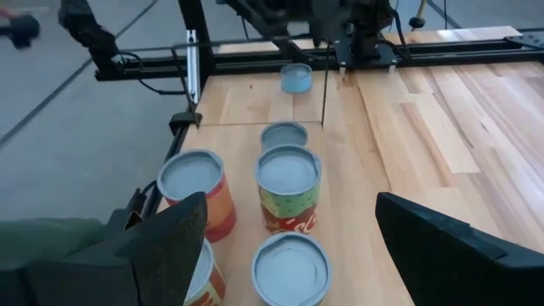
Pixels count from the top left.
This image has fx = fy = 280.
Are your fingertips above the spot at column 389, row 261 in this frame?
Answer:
yes
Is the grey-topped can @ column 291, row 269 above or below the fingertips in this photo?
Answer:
below
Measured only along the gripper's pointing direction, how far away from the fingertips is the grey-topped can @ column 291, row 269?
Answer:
8.8 centimeters
